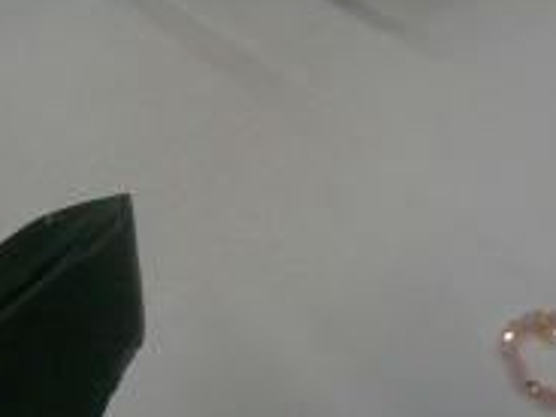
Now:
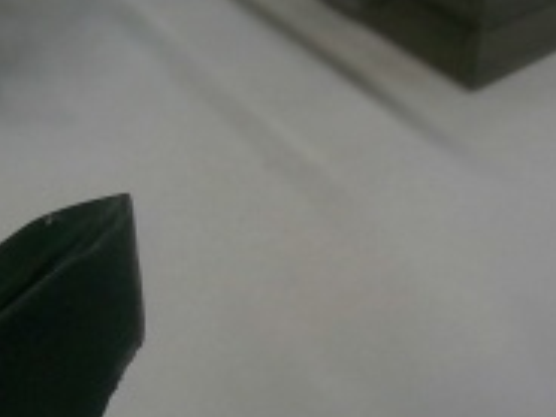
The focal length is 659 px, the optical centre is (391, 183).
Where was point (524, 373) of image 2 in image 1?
[491, 239]
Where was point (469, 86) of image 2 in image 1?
out of view
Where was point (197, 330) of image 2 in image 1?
hidden
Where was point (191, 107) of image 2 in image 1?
[111, 5]
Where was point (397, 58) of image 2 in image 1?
out of view
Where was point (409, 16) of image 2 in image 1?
out of view
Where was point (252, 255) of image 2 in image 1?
[178, 140]
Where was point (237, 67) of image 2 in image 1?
out of view
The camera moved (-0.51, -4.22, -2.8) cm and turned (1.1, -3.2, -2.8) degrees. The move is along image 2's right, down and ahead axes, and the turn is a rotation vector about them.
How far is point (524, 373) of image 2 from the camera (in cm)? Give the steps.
Same point in image 1: (491, 239)
Lens distortion: small
Corrected for the turn = (491, 239) rotated by (-1.1, 3.2, 2.8) degrees = (526, 258)
Shift in y = 258 - 373 = -115 px
Pixels from centre = 258 - 183 = 75 px
Depth = (focal length * move down - pixels from centre * move ahead) / shift = (659 * (-4.22) - 75 * (-2.8)) / (-115) = (-2780.98 - (-210)) / (-115) = -2570.98 / (-115) = 22.4 cm
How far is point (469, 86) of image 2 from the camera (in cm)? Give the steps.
Same point in image 1: out of view, so can't triangulate
Depth ~ 34.5 cm
